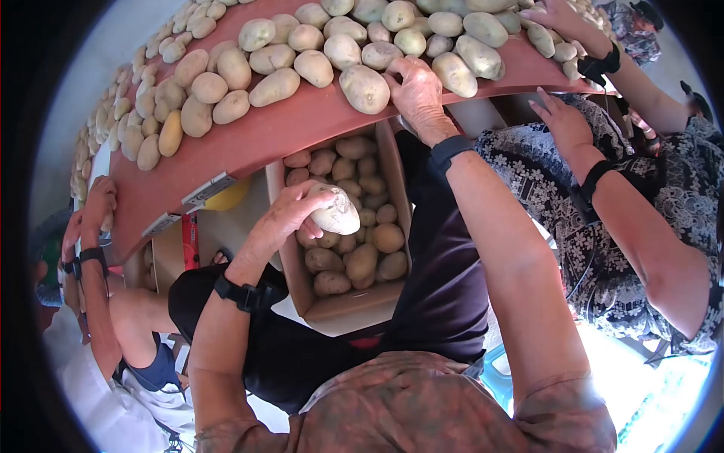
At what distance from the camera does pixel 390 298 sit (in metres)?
0.49

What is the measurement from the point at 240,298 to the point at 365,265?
0.30m

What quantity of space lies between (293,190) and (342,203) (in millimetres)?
71

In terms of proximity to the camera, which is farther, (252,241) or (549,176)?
(549,176)

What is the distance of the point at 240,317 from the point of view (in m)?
0.24

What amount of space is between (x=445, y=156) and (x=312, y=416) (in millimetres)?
357

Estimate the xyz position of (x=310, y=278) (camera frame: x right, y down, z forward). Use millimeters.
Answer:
(-176, 110, 546)

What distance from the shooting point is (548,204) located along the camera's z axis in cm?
36.8

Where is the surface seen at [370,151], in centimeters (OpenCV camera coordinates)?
(-3.2, -21.5, 58.5)

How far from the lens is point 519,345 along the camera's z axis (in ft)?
0.54

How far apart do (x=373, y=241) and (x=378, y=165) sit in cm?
20.4

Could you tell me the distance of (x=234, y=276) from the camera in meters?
0.24

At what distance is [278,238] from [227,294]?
9.7 centimetres

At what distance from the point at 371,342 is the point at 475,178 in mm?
340

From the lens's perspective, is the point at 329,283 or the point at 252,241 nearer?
the point at 252,241

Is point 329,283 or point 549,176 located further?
point 329,283

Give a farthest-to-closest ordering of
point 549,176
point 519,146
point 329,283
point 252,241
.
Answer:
point 329,283 > point 519,146 > point 549,176 > point 252,241

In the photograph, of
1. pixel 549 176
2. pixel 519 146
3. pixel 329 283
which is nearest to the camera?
pixel 549 176

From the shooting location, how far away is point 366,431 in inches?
6.81

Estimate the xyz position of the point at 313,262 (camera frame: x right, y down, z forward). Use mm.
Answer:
(-154, 64, 499)

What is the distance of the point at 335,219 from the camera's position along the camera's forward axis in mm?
319

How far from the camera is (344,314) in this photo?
0.46 m

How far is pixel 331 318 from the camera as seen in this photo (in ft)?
1.50
